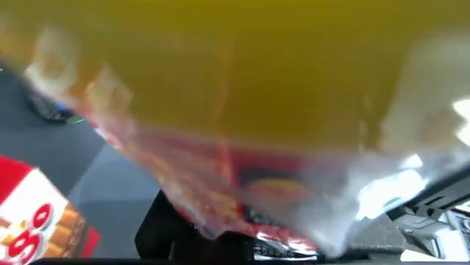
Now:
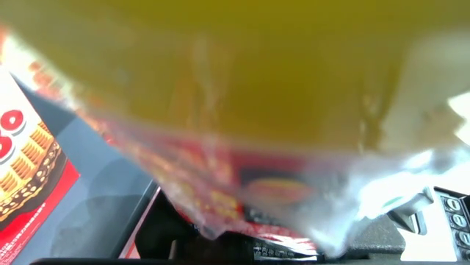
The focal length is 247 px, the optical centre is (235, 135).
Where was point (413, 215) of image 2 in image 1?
[432, 239]
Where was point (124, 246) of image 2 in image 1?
out of view
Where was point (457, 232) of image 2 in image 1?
out of view
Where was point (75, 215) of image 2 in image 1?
out of view
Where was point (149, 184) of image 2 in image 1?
hidden
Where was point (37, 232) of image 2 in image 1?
out of view
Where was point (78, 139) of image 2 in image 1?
[95, 191]
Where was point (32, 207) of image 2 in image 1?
out of view
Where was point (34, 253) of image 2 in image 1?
out of view
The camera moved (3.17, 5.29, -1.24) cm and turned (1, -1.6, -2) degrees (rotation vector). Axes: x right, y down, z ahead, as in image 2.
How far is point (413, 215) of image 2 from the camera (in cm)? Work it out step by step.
Match in image 1: (432, 239)
Lens distortion: small
Corrected for the turn = (432, 239) rotated by (-1, 1.6, 2) degrees = (441, 254)
Disparity in y = 254 - 215 = 39 px
Pixels from centre = 254 - 135 = 119 px
Depth = (focal length * move down - pixels from centre * move ahead) / disparity = (247 * 5.29 - 119 * (-1.24)) / 39 = (1306.63 - (-147.56)) / 39 = 1454.19 / 39 = 37.3 cm
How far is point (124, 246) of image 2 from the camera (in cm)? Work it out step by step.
Match in image 1: out of view, so can't triangulate
Depth by eye ~ 21.7 cm
